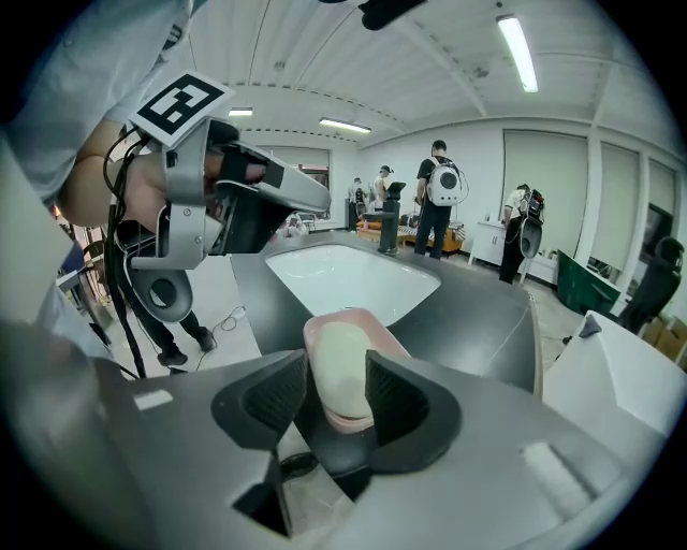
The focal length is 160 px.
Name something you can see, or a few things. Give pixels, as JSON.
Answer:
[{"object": "dish", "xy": [344, 315]}, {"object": "soap", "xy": [340, 365]}]

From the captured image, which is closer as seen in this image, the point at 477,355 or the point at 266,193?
the point at 266,193

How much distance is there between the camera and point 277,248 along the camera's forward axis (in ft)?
1.883

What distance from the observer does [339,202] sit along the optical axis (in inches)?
192.62

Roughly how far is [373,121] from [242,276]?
14.314ft

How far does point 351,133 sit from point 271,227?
5.181 meters

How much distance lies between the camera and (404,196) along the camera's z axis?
3.700 meters

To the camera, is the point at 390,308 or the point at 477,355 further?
the point at 390,308

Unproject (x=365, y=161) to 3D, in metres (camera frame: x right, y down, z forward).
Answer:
(0.738, -3.332, 4.326)

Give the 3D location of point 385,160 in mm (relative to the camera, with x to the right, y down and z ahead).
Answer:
(1204, -2990, 3778)

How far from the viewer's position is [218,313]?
1.309 metres

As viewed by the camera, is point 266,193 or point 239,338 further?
point 239,338

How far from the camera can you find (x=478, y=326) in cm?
18.3

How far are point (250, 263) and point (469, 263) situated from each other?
3.138 meters

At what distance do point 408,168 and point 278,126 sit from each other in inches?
129.34

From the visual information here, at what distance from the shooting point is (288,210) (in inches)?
5.61

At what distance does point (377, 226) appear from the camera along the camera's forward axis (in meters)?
2.644

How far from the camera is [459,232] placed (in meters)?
2.498
